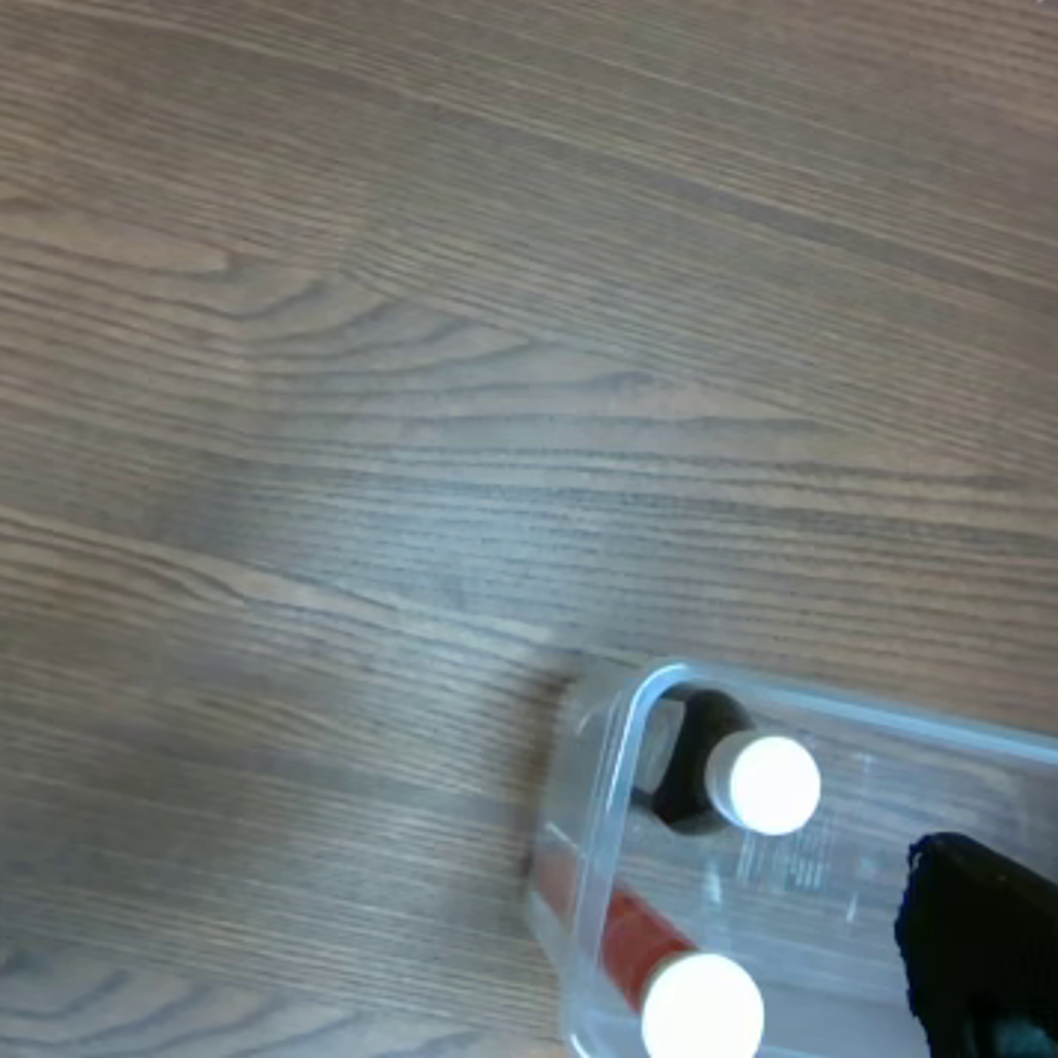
**What gripper opening do I need for the white cap near (762, 765)? In metres, please. Round it. Answer in JSON.**
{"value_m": 0.03}

**How far does the camera sit from the white cap near (762, 765)? In metres, please. Round it. Answer in JSON.**
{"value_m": 0.29}

